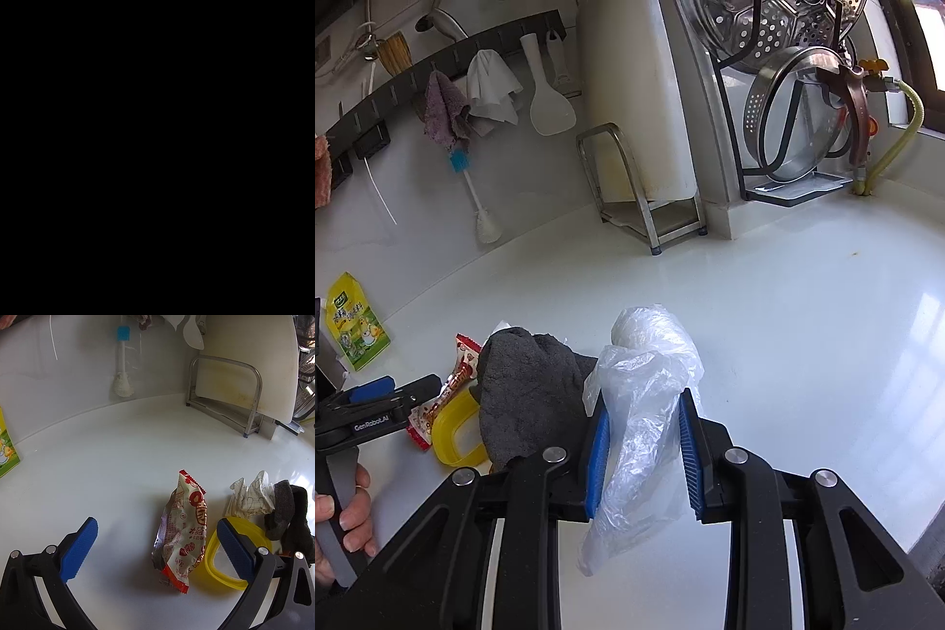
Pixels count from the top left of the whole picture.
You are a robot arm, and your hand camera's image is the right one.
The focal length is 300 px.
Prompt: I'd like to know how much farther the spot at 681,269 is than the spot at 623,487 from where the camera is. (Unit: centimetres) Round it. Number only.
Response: 23

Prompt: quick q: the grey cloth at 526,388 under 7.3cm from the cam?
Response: No.

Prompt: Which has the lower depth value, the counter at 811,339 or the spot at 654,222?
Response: counter at 811,339

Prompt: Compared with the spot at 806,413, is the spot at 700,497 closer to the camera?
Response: Yes.

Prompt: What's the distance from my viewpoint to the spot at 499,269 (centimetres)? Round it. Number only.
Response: 50

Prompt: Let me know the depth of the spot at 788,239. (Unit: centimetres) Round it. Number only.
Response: 31

